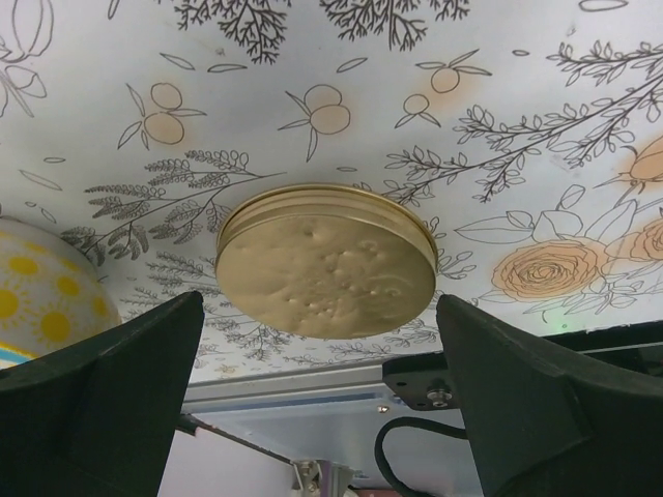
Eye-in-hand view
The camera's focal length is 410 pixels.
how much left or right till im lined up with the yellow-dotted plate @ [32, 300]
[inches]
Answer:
My estimate is 3.4 inches left.
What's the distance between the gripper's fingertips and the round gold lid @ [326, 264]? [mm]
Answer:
16 millimetres from the fingertips.
